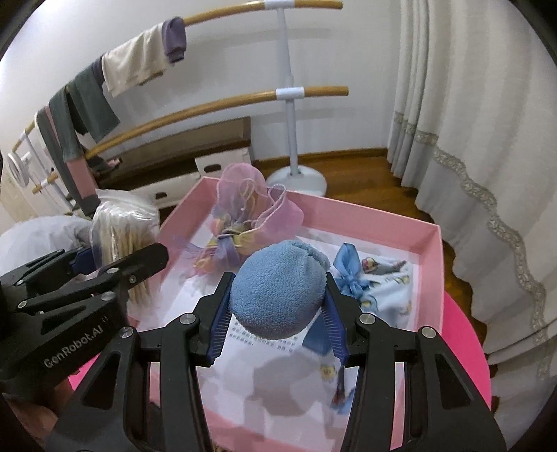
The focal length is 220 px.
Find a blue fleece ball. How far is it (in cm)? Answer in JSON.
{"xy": [277, 292], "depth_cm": 8.9}
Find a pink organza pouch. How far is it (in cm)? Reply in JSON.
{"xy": [254, 215], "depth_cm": 20.6}
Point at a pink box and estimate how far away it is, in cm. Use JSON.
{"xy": [418, 237], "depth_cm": 19.2}
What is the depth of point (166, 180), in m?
1.119
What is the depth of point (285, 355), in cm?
16.2
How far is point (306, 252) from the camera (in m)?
0.107
